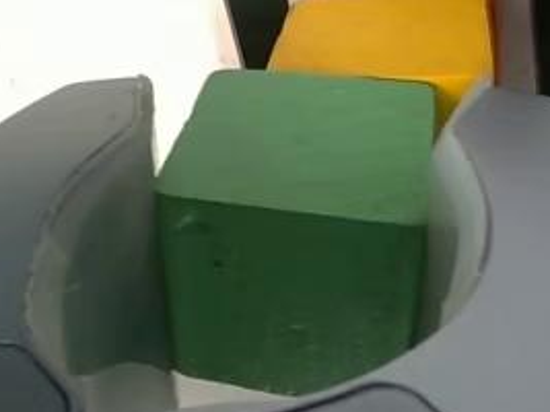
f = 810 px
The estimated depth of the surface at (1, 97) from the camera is 26 cm.
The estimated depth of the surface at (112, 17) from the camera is 23 cm.
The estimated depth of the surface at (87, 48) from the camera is 24 cm.
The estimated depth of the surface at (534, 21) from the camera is 22 cm.
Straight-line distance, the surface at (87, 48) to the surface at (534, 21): 13 cm.
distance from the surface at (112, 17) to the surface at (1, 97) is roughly 5 cm
